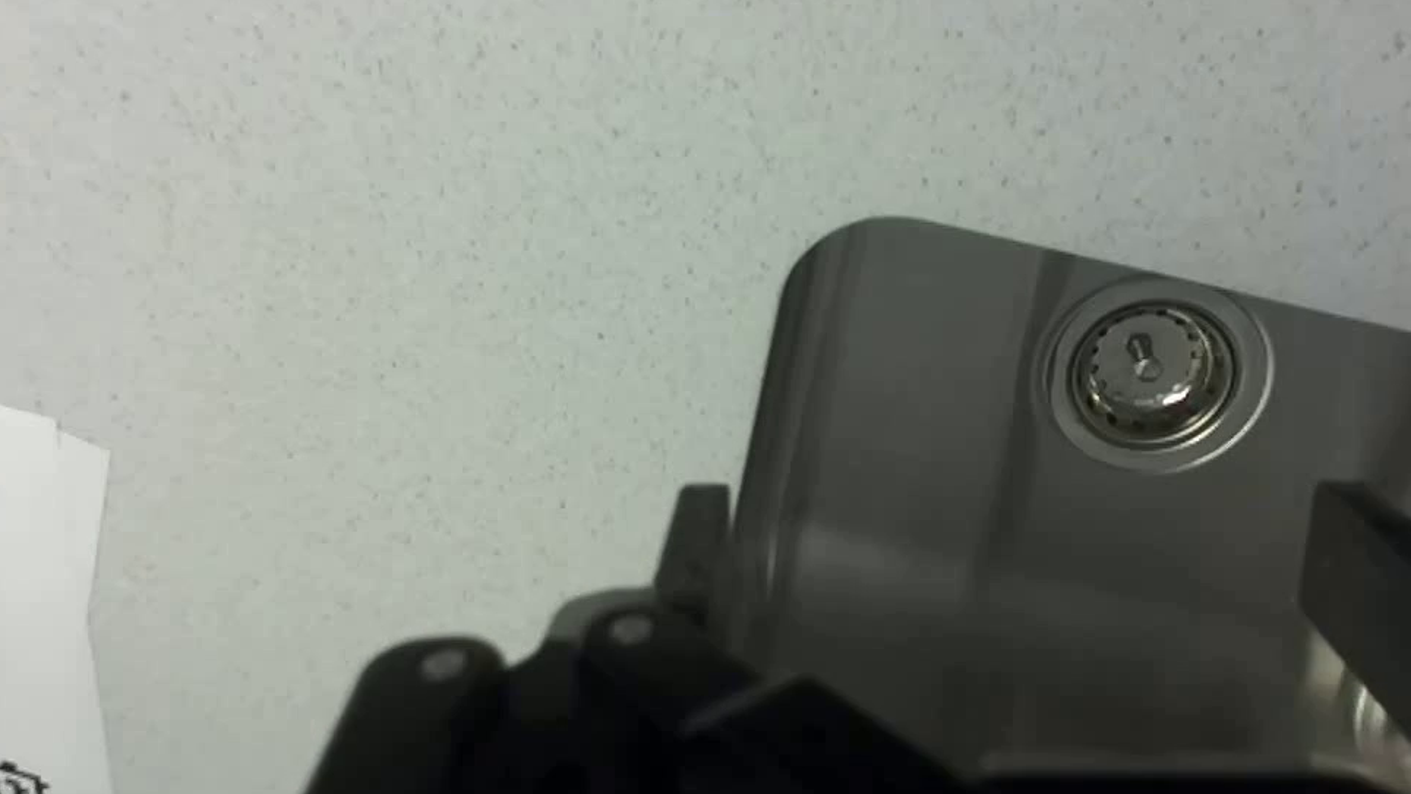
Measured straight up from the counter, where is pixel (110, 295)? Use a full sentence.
Pixel (110, 295) is 0 millimeters above the counter.

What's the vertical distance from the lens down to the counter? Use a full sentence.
The camera is 373 millimeters above the counter.

